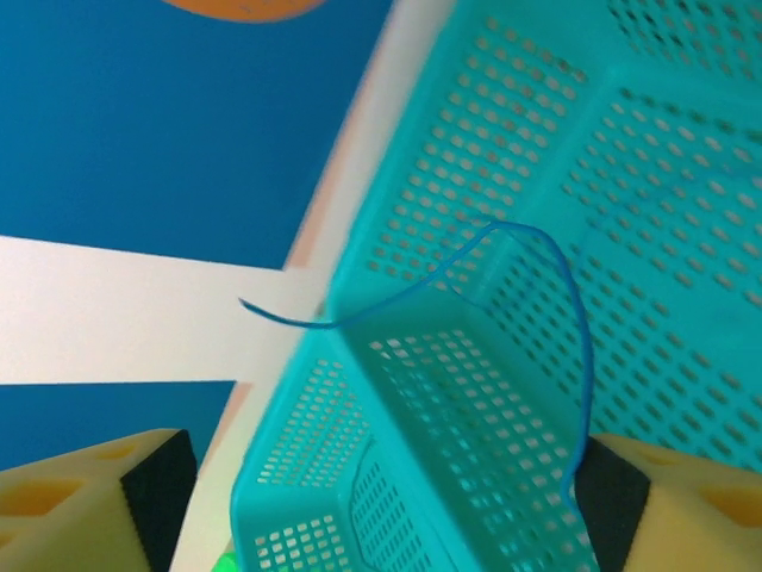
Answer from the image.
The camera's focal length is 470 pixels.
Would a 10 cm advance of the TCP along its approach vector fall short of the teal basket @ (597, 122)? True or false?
True
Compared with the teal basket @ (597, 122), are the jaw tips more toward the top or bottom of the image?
Bottom
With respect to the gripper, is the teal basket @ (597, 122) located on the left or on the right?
right
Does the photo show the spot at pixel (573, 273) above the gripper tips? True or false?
True
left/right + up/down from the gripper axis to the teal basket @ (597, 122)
Right 13.0 cm, up 3.4 cm
